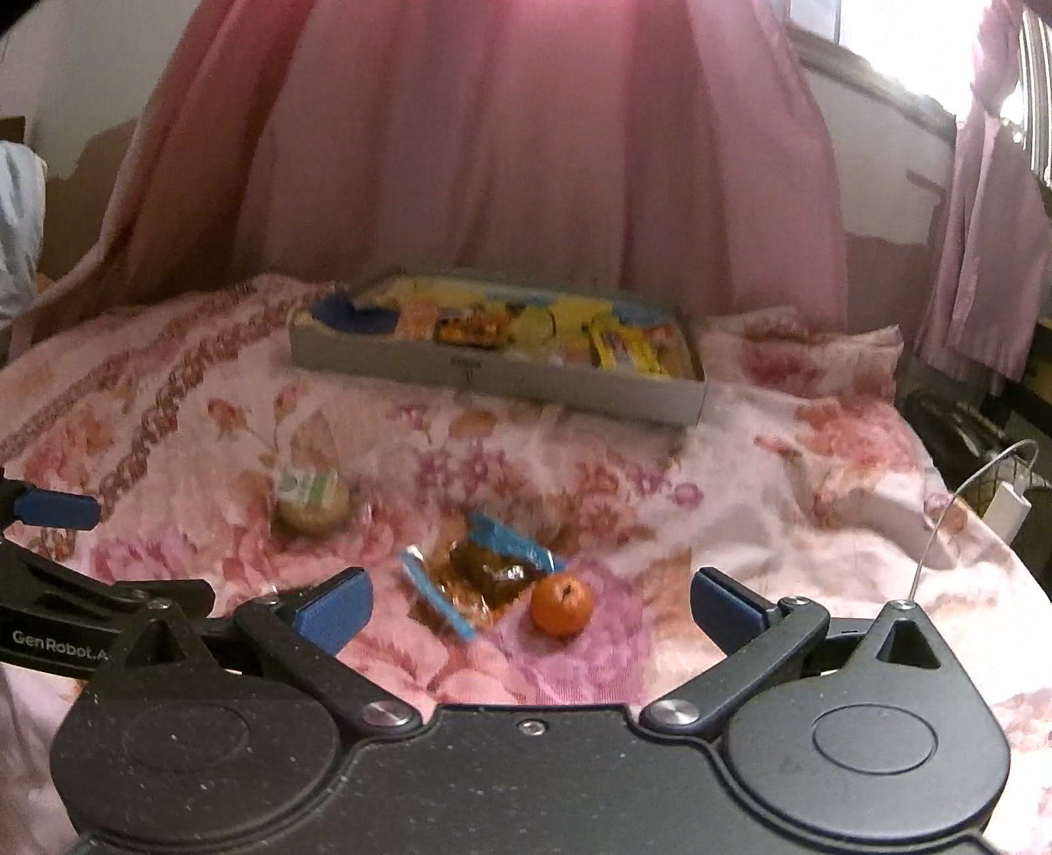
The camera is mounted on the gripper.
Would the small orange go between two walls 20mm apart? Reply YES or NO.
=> NO
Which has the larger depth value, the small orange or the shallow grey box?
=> the shallow grey box
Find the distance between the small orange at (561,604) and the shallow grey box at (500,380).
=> approx. 179mm
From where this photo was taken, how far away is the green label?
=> approx. 296mm
